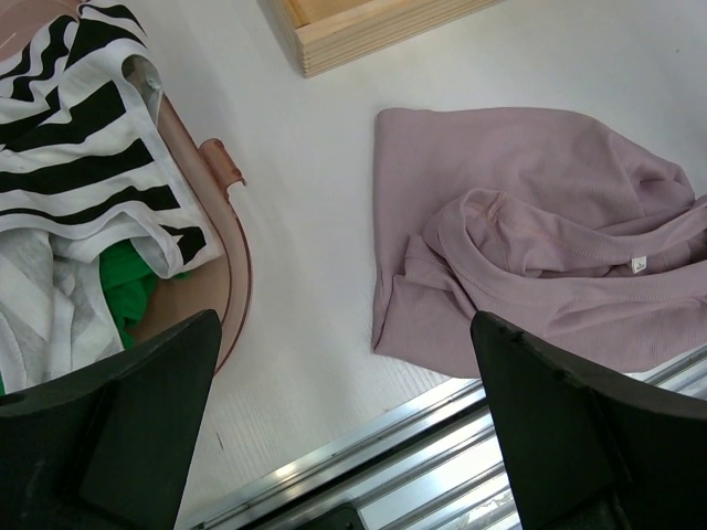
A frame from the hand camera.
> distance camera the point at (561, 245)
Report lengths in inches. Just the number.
14.5
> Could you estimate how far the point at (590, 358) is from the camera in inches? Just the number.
14.6
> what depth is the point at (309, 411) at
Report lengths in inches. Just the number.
14.4
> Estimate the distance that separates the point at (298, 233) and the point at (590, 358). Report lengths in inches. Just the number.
11.0
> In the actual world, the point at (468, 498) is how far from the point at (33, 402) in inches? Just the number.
14.2
